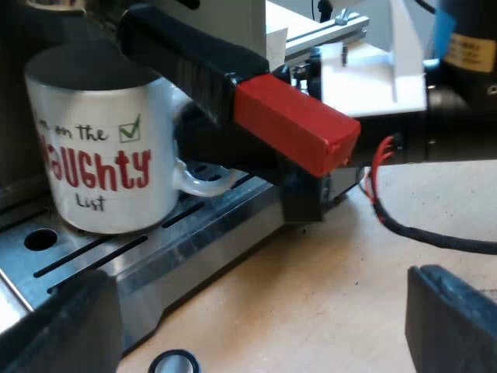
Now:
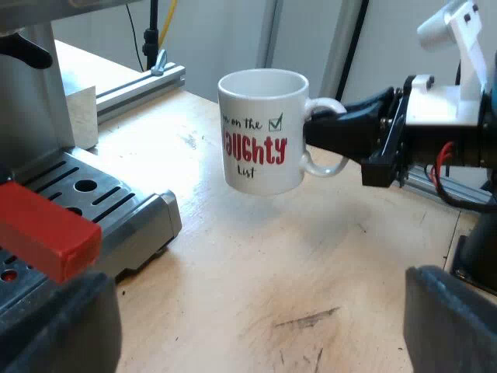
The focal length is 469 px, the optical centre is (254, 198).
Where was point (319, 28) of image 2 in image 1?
out of view
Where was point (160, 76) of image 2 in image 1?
[343, 26]
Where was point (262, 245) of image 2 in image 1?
[450, 206]
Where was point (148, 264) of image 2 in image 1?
[328, 207]
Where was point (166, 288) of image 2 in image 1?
[346, 233]
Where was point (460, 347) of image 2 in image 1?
on the gripper
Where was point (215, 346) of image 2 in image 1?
[397, 298]
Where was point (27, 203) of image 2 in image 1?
[288, 93]
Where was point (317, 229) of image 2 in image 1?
out of view
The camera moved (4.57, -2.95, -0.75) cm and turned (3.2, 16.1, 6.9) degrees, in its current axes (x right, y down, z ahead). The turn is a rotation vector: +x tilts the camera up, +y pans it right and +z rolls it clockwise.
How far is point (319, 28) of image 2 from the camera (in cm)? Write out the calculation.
Match in image 1: out of view, so can't triangulate
Depth: about 129.4 cm
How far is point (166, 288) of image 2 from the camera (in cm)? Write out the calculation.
Match in image 1: (346, 233)
Lens distortion: small
With the camera's turn undone = (346, 233) rotated by (-3.2, -16.1, -6.9) degrees = (218, 256)
Parallax in x = 218 - 166 = 52 px
Pixels from centre = 218 - 254 = -36 px
Depth = (focal length * move right - pixels from centre * move ahead) / parallax = (469 * 4.57 - (-36) * (-0.75)) / 52 = (2143.33 - 27) / 52 = 2116.33 / 52 = 40.7 cm
